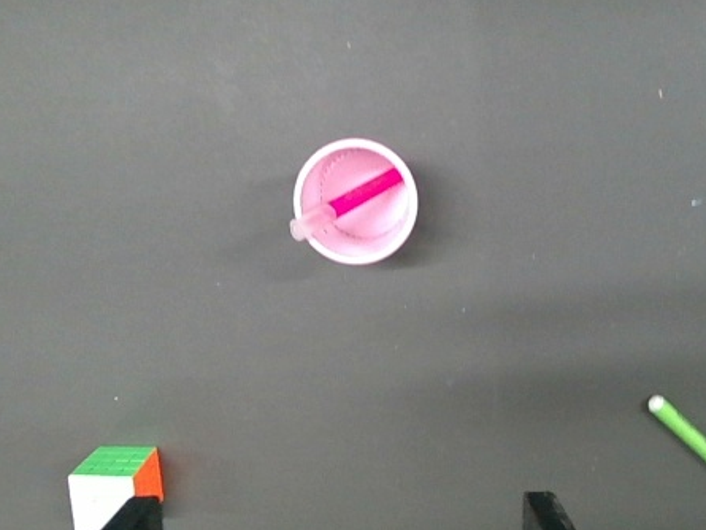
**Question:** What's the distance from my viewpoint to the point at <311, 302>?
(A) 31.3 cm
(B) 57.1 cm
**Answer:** B

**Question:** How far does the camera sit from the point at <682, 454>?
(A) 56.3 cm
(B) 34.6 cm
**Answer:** A

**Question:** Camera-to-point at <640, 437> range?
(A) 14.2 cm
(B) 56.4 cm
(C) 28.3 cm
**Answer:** B

